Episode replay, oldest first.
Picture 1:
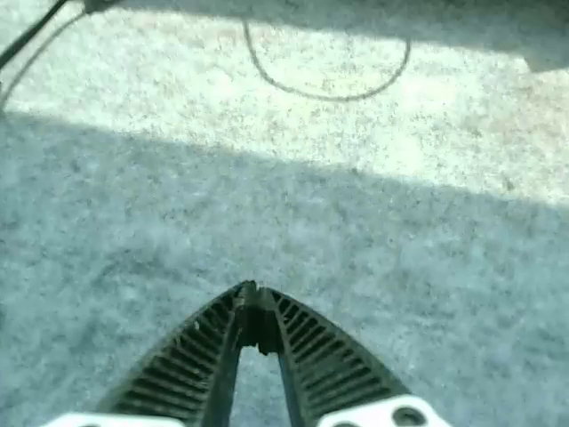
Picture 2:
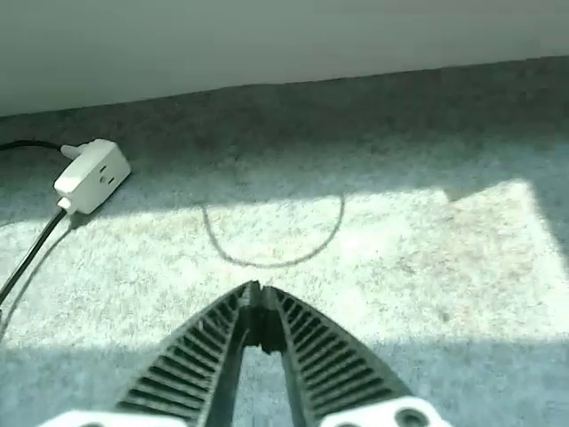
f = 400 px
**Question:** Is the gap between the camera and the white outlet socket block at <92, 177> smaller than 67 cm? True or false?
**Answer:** True.

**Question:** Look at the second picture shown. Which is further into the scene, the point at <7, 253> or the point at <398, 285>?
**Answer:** The point at <7, 253>.

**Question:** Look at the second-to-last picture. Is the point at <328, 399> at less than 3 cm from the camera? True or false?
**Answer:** False.

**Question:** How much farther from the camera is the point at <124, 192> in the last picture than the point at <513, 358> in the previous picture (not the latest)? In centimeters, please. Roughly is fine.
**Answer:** 14 cm.

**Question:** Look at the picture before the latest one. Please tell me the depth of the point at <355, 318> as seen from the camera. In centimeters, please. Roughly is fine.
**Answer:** ~16 cm.

